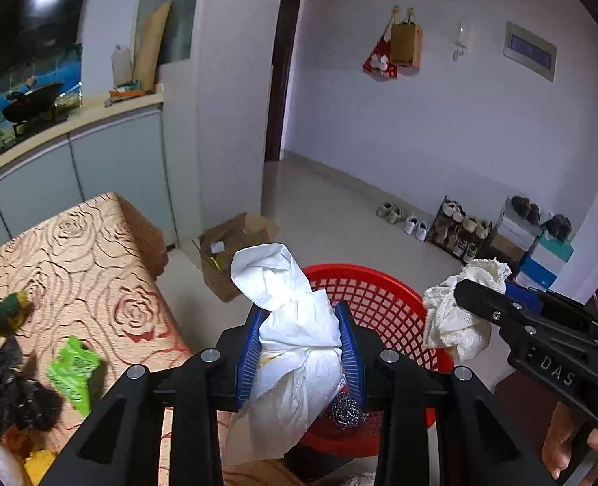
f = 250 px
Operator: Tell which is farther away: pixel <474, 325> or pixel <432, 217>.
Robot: pixel <432, 217>
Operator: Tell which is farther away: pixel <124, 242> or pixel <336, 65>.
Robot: pixel <336, 65>
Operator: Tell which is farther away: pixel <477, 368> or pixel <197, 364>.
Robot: pixel <477, 368>
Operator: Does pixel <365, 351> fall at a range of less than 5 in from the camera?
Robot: yes
